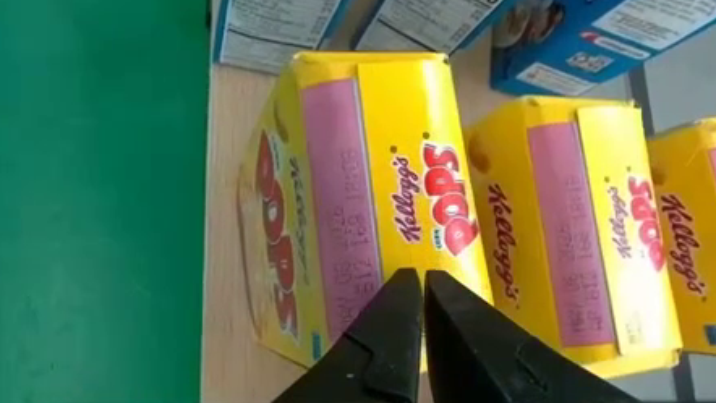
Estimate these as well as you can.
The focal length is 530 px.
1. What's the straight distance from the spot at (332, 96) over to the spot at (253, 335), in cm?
They're about 13.4 centimeters apart.
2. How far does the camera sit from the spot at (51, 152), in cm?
I'd say 34.8 centimeters.
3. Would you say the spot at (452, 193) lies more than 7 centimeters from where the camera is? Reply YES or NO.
YES
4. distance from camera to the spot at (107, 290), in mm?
Roughly 341 millimeters from the viewpoint.
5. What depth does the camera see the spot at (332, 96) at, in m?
It's about 0.115 meters away.
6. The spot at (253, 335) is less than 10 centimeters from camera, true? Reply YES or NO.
NO
